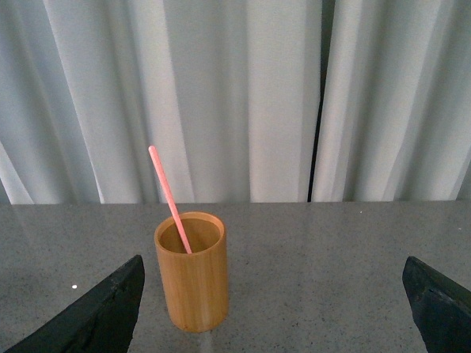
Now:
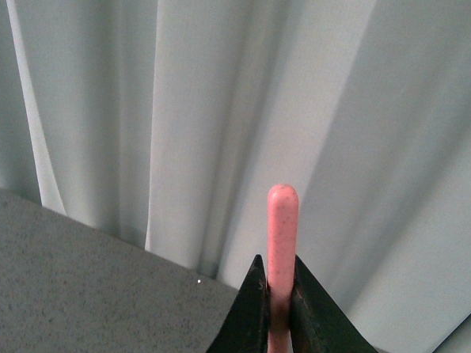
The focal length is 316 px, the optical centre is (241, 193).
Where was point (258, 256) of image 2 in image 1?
on the gripper
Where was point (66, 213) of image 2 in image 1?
[33, 200]
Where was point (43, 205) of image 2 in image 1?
[12, 203]
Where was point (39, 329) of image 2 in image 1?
[45, 254]
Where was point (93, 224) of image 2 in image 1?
[57, 201]
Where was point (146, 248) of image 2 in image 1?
[102, 202]
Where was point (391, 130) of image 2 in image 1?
[208, 55]
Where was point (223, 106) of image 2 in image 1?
[114, 76]
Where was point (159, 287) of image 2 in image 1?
[118, 215]
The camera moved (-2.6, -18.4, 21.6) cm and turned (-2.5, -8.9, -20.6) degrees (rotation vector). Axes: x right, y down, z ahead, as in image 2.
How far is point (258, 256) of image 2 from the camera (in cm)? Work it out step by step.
In image 1: it moves with the camera, so can't triangulate
Depth ≈ 9.5 cm
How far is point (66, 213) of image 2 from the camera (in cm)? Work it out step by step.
In image 1: (33, 200)
Lens distortion: small
Corrected for the turn = (33, 200) rotated by (2.5, 8.9, 20.6) degrees = (108, 127)
Disparity in y = 127 - 213 = -86 px
Pixels from centre = 127 - 193 = -66 px
Depth = (focal length × move down - pixels from centre × move ahead) / disparity = (316 × (-18.4) - (-66) × 21.6) / (-86) = (-5814.4 - (-1425.6)) / (-86) = -4388.8 / (-86) = 51.0 cm
